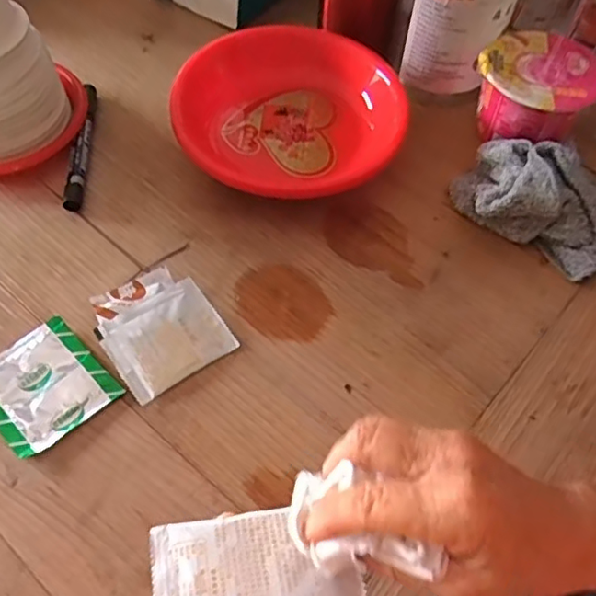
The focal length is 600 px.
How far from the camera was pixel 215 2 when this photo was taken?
1.940ft

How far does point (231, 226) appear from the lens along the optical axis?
47.8cm

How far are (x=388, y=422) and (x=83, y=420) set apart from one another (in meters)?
0.213

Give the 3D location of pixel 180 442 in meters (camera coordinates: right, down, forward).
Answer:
(-0.076, 0.094, 0.389)

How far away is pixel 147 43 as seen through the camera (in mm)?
591

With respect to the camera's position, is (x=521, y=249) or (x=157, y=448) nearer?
(x=157, y=448)

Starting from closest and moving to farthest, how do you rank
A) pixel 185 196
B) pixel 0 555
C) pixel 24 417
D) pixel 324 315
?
pixel 0 555 < pixel 24 417 < pixel 324 315 < pixel 185 196

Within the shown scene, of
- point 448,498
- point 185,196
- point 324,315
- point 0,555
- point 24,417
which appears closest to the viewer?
point 448,498

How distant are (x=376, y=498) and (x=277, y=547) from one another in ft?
0.203

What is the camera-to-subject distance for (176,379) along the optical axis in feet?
1.337

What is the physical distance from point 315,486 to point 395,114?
312 millimetres

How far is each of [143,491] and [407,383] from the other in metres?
0.188

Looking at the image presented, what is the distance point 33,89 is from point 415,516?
0.418 meters

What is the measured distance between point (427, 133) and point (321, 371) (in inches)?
9.92

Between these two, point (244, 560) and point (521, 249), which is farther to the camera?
point (521, 249)

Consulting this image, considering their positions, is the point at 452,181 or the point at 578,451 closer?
the point at 578,451

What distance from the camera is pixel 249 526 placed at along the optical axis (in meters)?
0.292

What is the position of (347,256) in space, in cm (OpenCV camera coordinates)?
(3.9, -3.3, 46.9)

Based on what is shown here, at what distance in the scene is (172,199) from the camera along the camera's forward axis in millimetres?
492

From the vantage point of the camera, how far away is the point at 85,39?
23.46 inches

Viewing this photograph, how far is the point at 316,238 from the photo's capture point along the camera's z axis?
0.476 m

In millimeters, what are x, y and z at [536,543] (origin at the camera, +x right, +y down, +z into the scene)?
(98, 101, 246)

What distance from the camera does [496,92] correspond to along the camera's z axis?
489 millimetres
